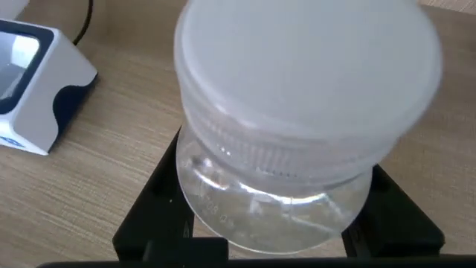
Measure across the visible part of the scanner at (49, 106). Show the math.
Real span ~ 12.4 cm
Edges: (49, 27), (49, 152)
Span in pixels = 152 - 27 = 125 px
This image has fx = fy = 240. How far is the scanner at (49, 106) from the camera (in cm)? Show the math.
Distance = focal length * real span / span in pixels = 240 * 12.4 / 125 = 23.8 cm
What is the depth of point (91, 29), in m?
0.320
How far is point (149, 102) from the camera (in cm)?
28.0
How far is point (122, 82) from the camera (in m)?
0.291
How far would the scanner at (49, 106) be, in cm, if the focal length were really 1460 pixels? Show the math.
Distance = focal length * real span / span in pixels = 1460 * 12.4 / 125 = 144.8 cm
